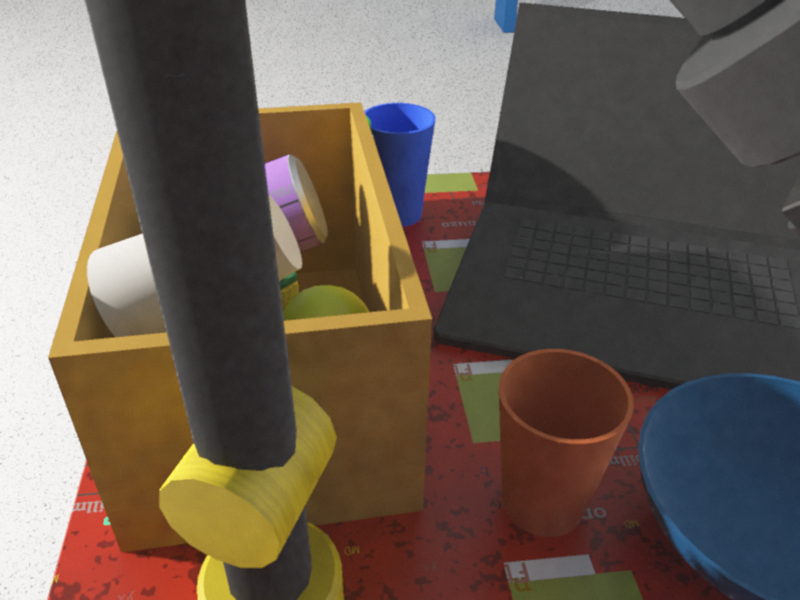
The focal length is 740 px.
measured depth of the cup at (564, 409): 0.503 m
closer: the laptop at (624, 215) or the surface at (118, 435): The surface at (118, 435)
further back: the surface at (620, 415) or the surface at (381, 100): The surface at (381, 100)
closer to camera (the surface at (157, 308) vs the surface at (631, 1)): The surface at (157, 308)
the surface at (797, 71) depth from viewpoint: 0.159 m
